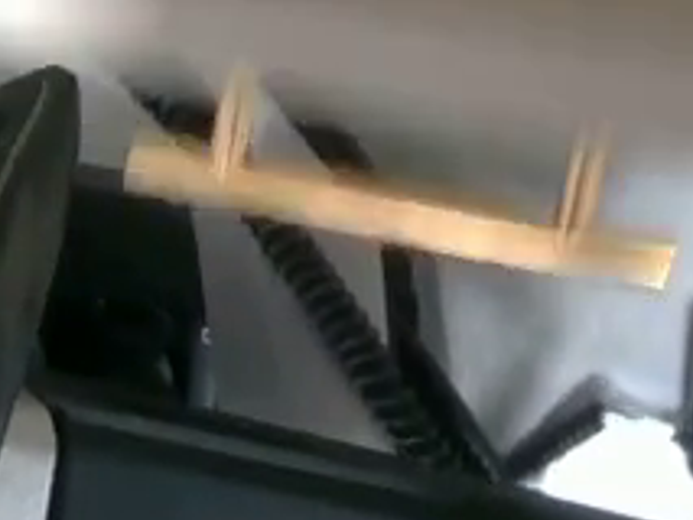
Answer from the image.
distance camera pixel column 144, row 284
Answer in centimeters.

56.1 cm

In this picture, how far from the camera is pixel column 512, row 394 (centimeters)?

77.5 cm

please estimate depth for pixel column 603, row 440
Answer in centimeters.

76.8 cm

